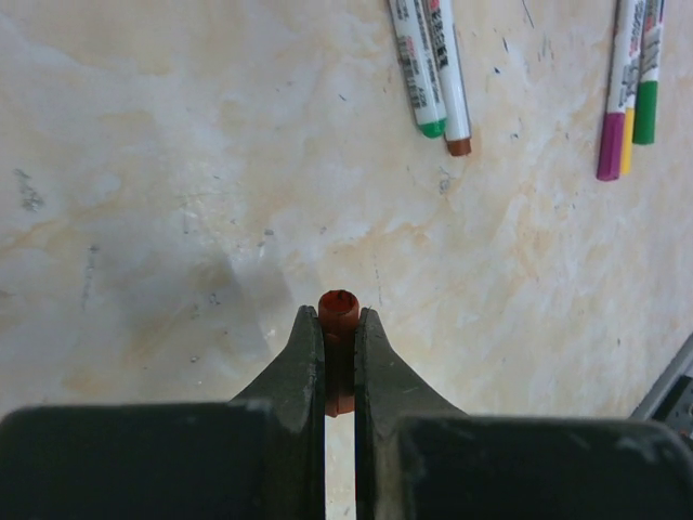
[request] The spot at [42, 310] to the spot at [305, 23], how far? Give it in metres. Return JSON.
[reply] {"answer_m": 0.12}
[request] What is the depth value of the spot at [324, 288]? Give it in metres. Return JSON.
[reply] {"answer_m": 0.17}
[request] Is it the spot at [305, 23] or the spot at [86, 163] that's closer to the camera? Return JSON.
[reply] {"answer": "spot at [86, 163]"}
